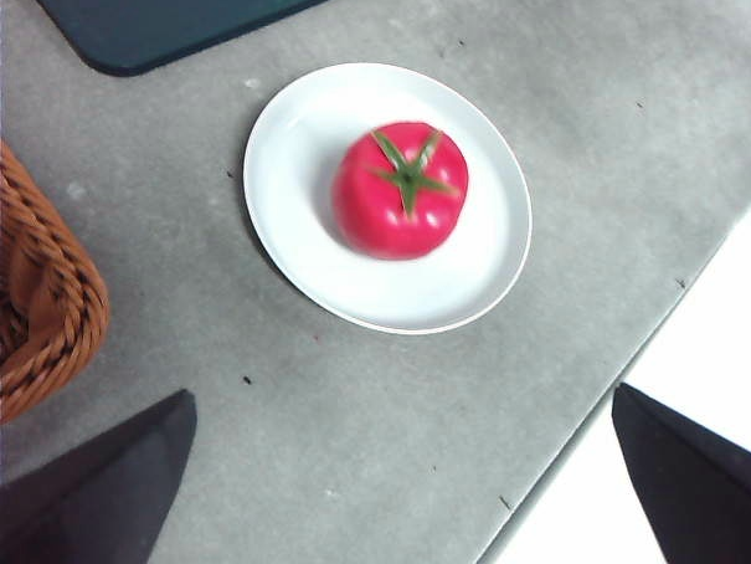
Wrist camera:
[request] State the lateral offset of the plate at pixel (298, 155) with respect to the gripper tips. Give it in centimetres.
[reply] That's 6.9 cm to the left.
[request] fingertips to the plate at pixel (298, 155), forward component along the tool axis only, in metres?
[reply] 0.251 m or so.
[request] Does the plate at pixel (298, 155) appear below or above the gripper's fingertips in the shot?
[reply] In the shot, the plate at pixel (298, 155) is above the gripper's fingertips.
